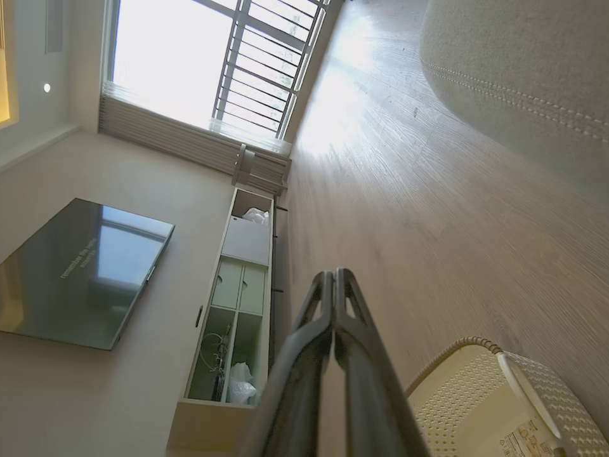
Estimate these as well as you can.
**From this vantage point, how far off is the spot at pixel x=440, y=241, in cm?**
75.8 cm.

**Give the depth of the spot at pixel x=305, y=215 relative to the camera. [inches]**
85.1 in.

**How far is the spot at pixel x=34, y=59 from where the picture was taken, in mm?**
2658 mm.

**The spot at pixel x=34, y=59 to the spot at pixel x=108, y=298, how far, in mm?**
2273 mm.

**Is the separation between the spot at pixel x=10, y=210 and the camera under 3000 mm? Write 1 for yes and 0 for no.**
1

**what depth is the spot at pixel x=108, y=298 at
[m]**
1.815 m.

